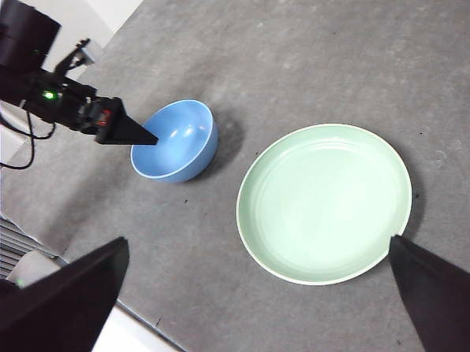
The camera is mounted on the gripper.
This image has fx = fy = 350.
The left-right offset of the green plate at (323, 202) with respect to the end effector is 3.0 inches right.
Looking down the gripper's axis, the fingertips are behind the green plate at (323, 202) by 10.5 inches.
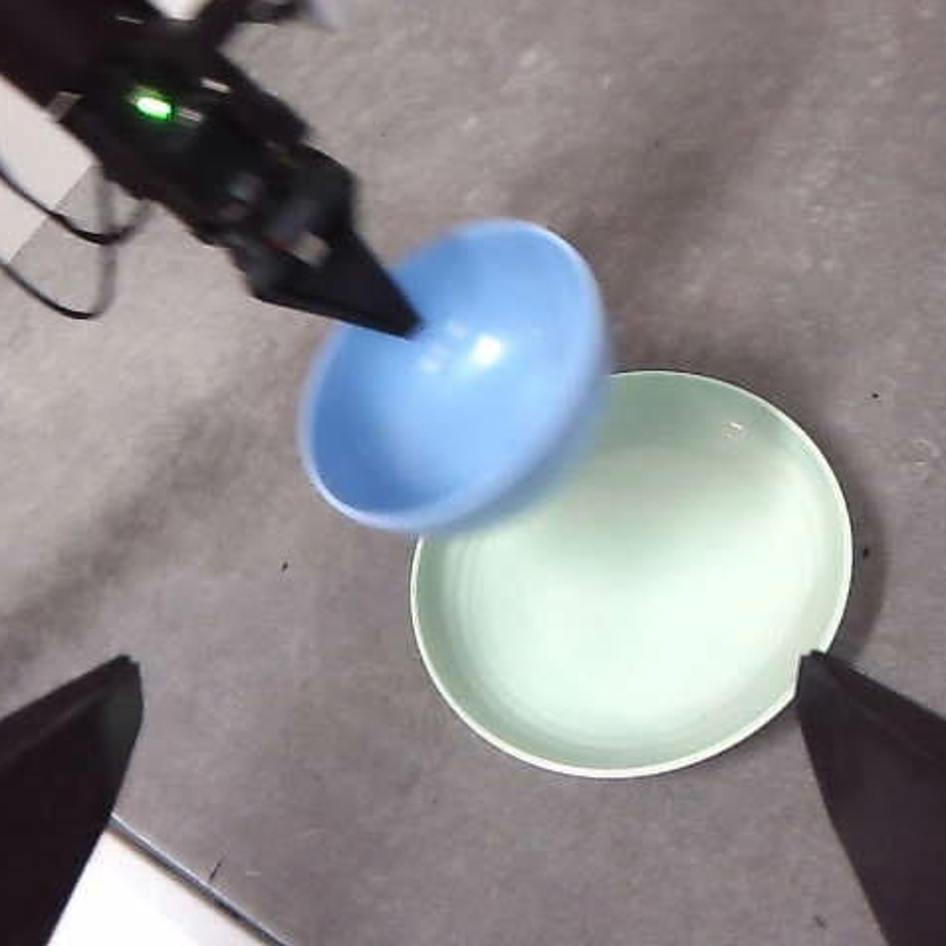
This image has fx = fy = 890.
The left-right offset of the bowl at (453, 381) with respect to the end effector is 0.3 inches left.
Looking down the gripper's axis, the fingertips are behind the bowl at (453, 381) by 11.7 inches.
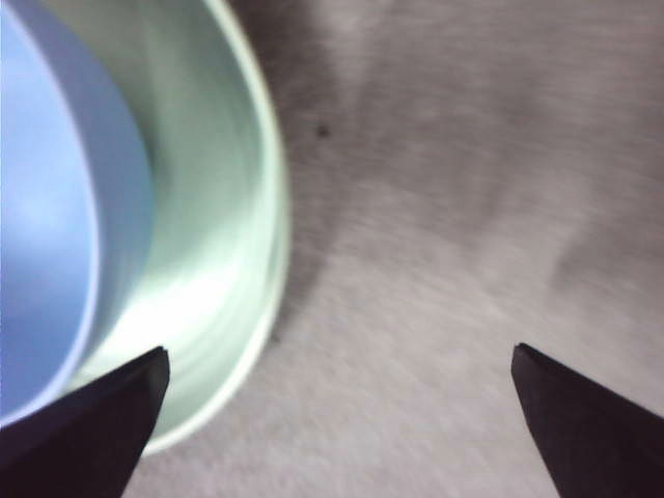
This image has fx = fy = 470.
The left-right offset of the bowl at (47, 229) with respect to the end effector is 4.4 inches left.
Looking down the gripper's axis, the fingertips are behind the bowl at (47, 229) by 2.5 inches.
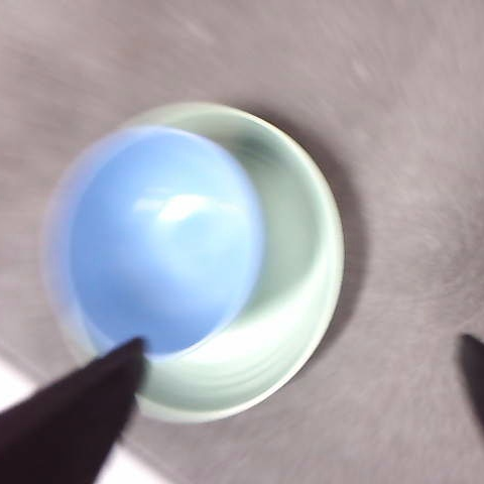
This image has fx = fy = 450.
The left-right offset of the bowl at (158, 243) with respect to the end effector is 3.9 inches left.
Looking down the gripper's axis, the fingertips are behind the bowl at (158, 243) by 7.3 inches.
